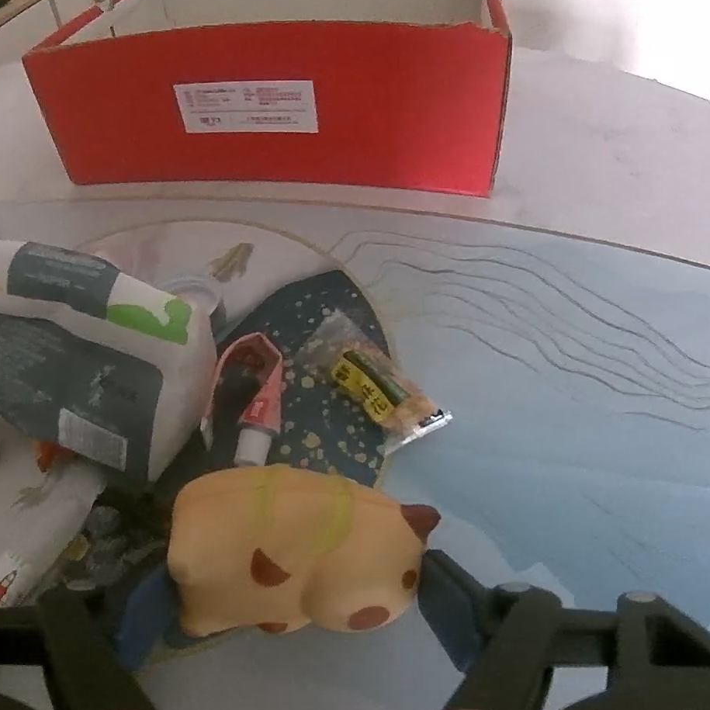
Question: If only a small saucer is free to put one down on, which would fit on it more easily, the open red box @ x=282, y=104 or the yellow squishy animal toy @ x=290, y=555?
a. the open red box
b. the yellow squishy animal toy
Answer: b. the yellow squishy animal toy

Question: If we want the white cap @ x=253, y=448 and the yellow snack packet @ x=380, y=383 less likely to touch, which way should the white cap @ x=253, y=448 be nudged sideways in the picture, left or right?
a. left
b. right
Answer: a. left

Question: If the yellow snack packet @ x=380, y=383 is going to bump into the white cap @ x=253, y=448 by moving sideways, it has to move which way in the picture, left or right?
a. left
b. right
Answer: a. left

